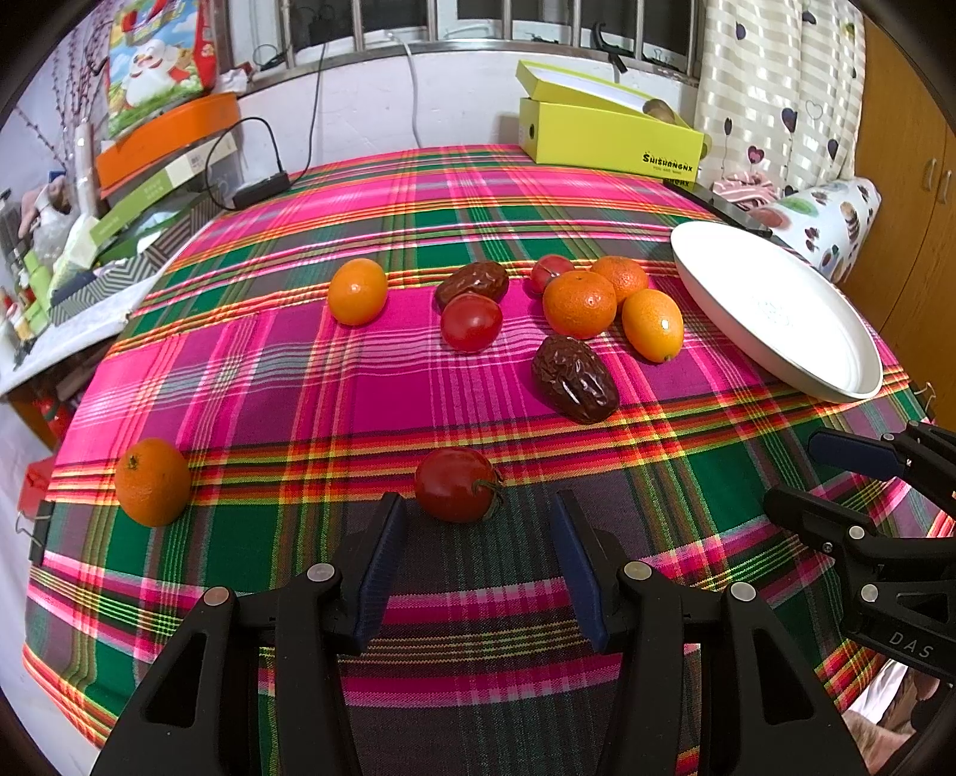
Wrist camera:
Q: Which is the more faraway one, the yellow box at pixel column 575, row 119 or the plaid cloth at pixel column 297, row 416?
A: yellow box
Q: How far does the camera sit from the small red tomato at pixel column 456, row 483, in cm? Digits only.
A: 11.2
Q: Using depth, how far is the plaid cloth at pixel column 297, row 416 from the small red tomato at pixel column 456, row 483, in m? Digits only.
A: 0.089
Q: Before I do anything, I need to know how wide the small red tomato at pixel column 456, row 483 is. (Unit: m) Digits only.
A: 0.028
